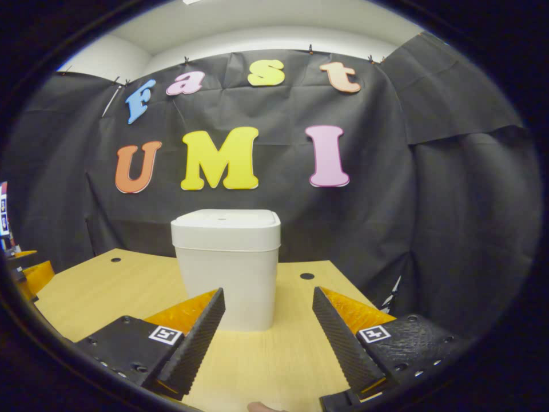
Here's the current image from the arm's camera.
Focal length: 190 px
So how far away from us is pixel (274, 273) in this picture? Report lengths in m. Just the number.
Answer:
0.310
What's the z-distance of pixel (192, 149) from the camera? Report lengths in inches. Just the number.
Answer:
27.8
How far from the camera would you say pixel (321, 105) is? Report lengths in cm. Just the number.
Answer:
68.8
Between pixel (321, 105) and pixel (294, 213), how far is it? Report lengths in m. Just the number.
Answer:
0.562
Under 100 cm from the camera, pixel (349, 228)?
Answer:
Yes
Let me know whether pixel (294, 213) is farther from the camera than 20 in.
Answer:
Yes
